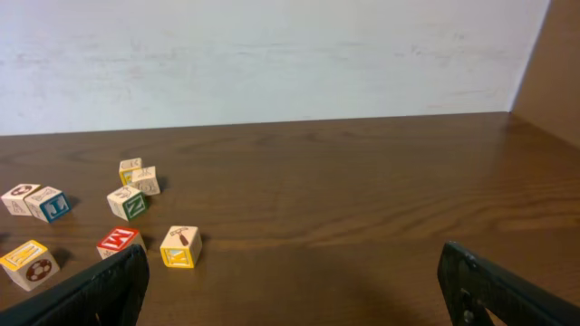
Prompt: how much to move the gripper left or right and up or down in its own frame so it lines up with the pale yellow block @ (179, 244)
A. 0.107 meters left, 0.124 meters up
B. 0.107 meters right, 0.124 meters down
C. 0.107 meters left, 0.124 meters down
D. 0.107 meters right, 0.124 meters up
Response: C

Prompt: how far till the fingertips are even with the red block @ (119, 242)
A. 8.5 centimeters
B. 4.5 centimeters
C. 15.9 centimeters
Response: C

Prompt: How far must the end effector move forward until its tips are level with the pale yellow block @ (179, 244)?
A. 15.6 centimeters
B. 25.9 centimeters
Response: A

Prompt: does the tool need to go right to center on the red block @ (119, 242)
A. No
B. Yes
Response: A

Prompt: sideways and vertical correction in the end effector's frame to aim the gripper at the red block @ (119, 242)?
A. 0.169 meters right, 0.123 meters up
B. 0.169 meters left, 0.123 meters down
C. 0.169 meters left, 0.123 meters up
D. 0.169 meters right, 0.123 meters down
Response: B

